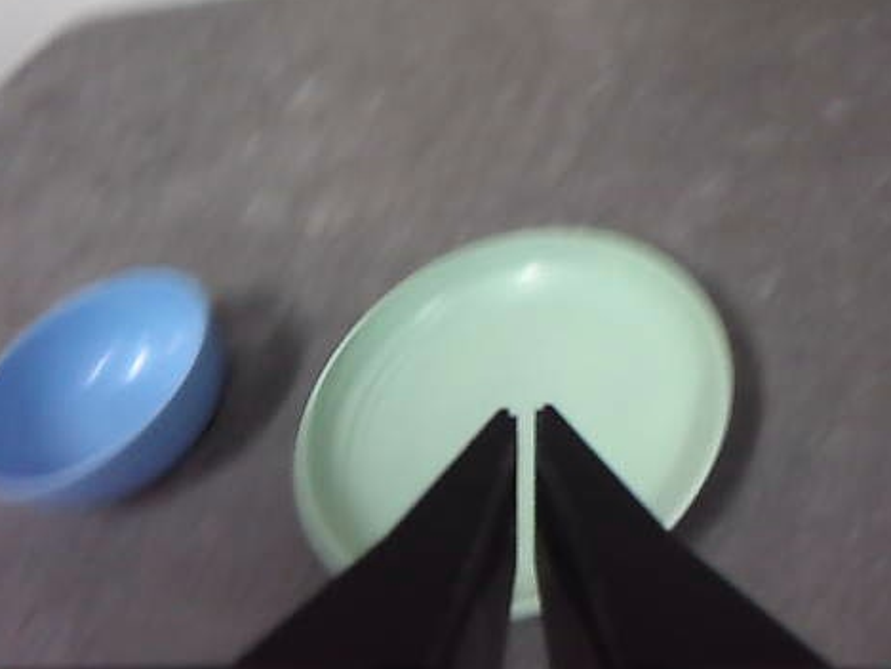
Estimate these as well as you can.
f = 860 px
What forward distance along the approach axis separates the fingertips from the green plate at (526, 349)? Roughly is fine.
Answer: 270 millimetres
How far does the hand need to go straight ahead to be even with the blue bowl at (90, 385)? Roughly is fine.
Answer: 320 millimetres
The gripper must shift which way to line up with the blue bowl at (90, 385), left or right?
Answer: left
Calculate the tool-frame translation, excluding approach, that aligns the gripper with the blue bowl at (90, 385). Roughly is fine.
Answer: left: 244 millimetres, down: 187 millimetres
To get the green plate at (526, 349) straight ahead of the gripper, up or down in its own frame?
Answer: down
